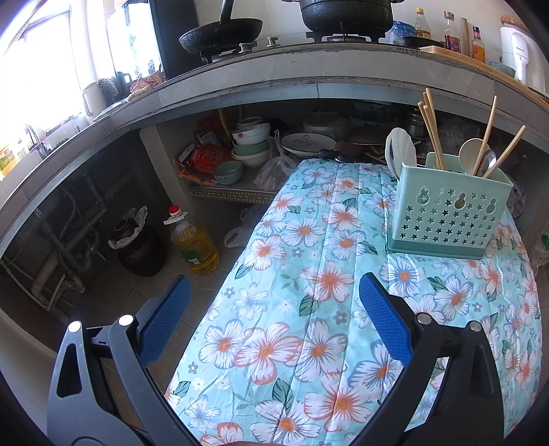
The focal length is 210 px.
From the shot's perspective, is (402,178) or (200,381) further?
(402,178)

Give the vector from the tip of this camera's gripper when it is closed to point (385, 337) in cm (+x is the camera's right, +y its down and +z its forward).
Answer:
(4.7, 1.6, -5.9)

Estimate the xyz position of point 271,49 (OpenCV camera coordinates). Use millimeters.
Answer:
(-9, -319, 305)

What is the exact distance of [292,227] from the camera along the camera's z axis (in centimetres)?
34.4

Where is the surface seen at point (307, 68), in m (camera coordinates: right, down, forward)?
(0.058, -0.272, 0.310)

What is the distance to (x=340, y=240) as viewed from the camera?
310 millimetres

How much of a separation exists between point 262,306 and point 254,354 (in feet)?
0.211

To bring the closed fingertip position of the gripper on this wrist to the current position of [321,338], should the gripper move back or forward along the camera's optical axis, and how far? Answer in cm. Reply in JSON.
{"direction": "forward", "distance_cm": 7.4}

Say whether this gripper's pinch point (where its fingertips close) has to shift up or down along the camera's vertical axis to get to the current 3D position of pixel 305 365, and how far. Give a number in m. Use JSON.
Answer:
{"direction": "down", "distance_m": 0.121}

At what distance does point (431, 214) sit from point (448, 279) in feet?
0.318

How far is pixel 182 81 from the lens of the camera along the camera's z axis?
402 mm

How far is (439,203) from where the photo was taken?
211 millimetres

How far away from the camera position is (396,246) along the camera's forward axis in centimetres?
27.9

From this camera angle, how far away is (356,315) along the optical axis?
0.223 metres

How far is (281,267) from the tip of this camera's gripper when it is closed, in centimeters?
15.9

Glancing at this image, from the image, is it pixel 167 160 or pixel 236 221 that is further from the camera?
pixel 236 221

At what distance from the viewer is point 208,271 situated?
2.965 ft

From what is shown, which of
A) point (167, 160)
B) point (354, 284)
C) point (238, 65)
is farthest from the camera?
point (167, 160)

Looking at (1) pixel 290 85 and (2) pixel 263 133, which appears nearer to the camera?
(1) pixel 290 85

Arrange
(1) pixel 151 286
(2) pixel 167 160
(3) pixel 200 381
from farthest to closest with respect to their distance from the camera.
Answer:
(1) pixel 151 286 > (2) pixel 167 160 > (3) pixel 200 381

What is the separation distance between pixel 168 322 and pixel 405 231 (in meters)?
0.297

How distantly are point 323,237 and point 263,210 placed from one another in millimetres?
769

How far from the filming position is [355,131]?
63.5 cm

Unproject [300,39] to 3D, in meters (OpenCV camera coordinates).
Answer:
(0.105, -0.768, 0.657)

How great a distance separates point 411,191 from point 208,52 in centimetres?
68.3

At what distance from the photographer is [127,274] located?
968 millimetres

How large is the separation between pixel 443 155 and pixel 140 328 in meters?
0.358
